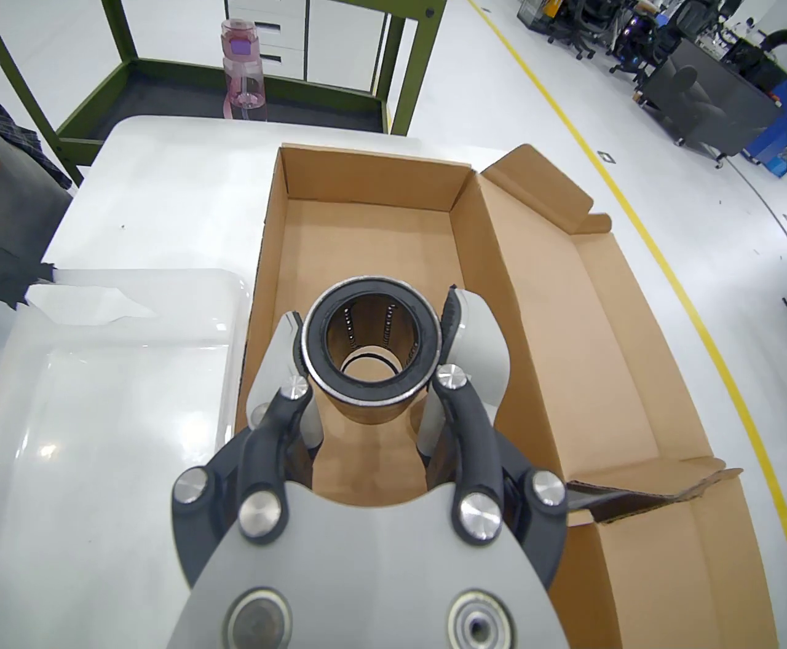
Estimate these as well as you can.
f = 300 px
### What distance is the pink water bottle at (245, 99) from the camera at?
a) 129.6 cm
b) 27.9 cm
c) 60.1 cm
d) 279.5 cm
c

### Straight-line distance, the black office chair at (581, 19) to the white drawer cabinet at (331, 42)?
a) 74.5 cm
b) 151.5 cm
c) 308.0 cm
c

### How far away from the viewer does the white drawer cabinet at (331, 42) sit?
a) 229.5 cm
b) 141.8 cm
b

